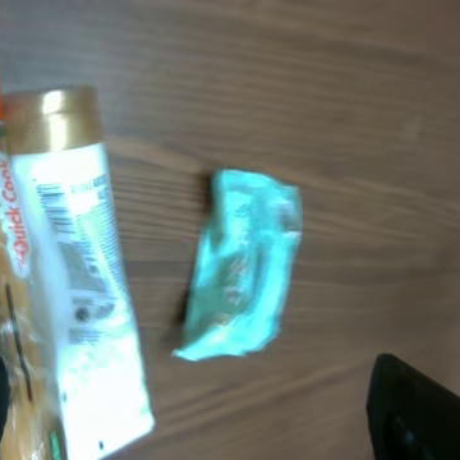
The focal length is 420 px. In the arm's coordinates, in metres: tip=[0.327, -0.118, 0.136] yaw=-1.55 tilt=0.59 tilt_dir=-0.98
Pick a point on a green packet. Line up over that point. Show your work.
Green packet: pixel (252, 231)
Where the gripper would land: (55, 267)
Gap right in the image: about 0.124 m
Gap up in the image: about 0.008 m
Image right, in the arm's axes = (cos(yaw), sin(yaw)) = (cos(-1.55), sin(-1.55)) = (0.021, -1.000)
Image up, in the arm's axes = (-sin(yaw), cos(yaw)) = (1.000, 0.021)
Move = gap right * image right + gap up * image up = 0.124 * (0.021, -1.000) + 0.008 * (1.000, 0.021) = (0.011, -0.124) m
Goal = tip + move = (0.327, -0.118) + (0.011, -0.124) = (0.338, -0.242) m
Distance to move = sqrt(0.011^2 + (-0.124)^2) = 0.124 m
Lined up before moving (within 0.02 m)? 0.124 >= 0.02, so no
